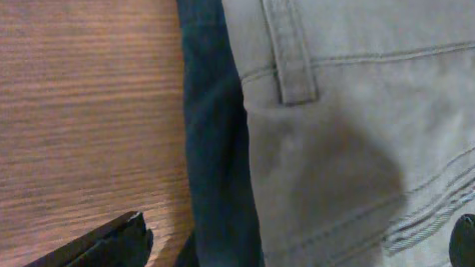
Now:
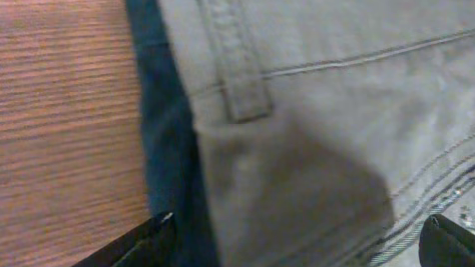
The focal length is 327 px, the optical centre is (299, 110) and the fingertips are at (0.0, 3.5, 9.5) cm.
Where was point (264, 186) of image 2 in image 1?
[305, 167]
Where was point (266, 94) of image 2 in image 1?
[313, 81]
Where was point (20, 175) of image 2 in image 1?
[68, 139]
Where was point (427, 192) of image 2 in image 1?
[448, 187]
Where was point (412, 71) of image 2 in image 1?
[443, 72]
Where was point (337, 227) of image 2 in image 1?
[368, 212]
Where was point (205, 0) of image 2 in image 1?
out of view
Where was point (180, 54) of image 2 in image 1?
[236, 37]
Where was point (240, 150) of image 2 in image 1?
[286, 131]
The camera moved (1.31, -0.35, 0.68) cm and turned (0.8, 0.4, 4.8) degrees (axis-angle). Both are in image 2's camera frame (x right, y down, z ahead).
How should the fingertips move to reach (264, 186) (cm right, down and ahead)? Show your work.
Same point in image 1: (305, 167)
Lens distortion: small
With the camera's turn undone = (305, 167) rotated by (-0.8, -0.4, -4.8) degrees = (308, 171)
Shift in x = 308 - 264 = 44 px
Pixels from centre = 308 - 299 = 9 px
Depth = (focal length * move right - pixels from centre * move ahead) / shift = (327 * 1.31 - 9 * 0.68) / 44 = (428.37 - 6.12) / 44 = 422.25 / 44 = 9.6 cm
Right of the camera = (x - centre x) * depth / focal length = (264 - 299) * 9.6 / 327 = -1.0 cm
Down from the camera = (y - centre y) * depth / focal length = (186 - 110) * 9.6 / 327 = 2.2 cm
From the fingertips = (right, down, depth) - fingertips = (-1.0, 2.2, 9.6) - (0.0, 3.5, 9.5) = (-1.0, -1.3, 0.1) cm
Between the fingers? maybe
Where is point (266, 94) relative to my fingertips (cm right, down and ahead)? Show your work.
Same point in image 1: (313, 81)
Lens distortion: small
With the camera's turn undone = (313, 81) rotated by (-0.8, -0.4, -4.8) degrees = (308, 85)
Shift in x = 308 - 266 = 42 px
Pixels from centre = 308 - 299 = 9 px
Depth = (focal length * move right - pixels from centre * move ahead) / shift = (327 * 1.31 - 9 * 0.68) / 42 = (428.37 - 6.12) / 42 = 422.25 / 42 = 10.1 cm
Right of the camera = (x - centre x) * depth / focal length = (266 - 299) * 10.1 / 327 = -1.0 cm
Down from the camera = (y - centre y) * depth / focal length = (94 - 110) * 10.1 / 327 = -0.5 cm
From the fingertips = (right, down, depth) - fingertips = (-1.0, -0.5, 10.1) - (0.0, 3.5, 9.5) = (-1.0, -4.0, 0.6) cm
Between the fingers? no
